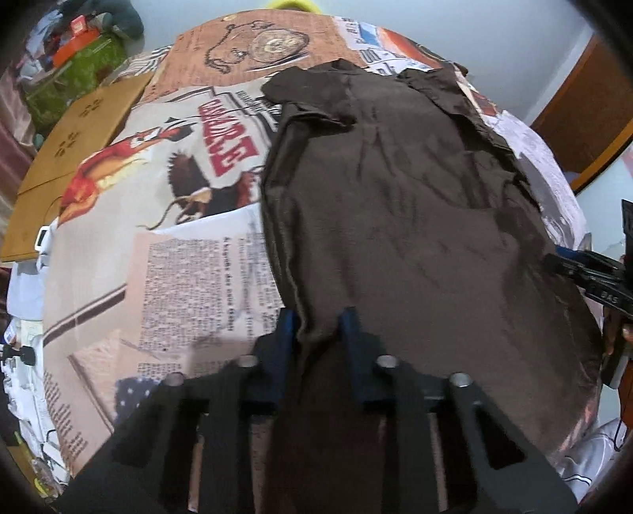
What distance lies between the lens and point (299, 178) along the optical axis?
0.165 m

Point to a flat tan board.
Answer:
(79,158)

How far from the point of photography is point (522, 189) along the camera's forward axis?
0.639 ft

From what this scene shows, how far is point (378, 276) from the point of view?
0.132 meters

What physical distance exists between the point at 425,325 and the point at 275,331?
0.080 m

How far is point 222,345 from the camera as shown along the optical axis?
115 mm

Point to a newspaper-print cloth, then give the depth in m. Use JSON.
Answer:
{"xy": [177, 276], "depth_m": 0.141}

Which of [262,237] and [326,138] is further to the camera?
[326,138]

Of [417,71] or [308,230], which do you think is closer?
[308,230]

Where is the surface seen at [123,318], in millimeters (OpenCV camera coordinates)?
(-135, 44, 124)

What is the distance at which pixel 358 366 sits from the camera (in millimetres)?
76

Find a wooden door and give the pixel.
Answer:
(586, 119)

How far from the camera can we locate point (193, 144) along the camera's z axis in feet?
0.616

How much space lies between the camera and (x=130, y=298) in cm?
13.3

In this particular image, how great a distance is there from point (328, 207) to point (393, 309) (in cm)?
7.3

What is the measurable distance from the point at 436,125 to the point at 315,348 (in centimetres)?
24.8

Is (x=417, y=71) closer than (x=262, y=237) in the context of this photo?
No

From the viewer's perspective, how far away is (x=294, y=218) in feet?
0.479

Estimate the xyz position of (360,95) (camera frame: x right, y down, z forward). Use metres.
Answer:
(0.045, -0.171, 0.218)

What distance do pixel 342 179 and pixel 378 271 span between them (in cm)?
7.3

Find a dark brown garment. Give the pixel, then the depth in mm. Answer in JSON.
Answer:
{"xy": [395, 218], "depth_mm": 155}
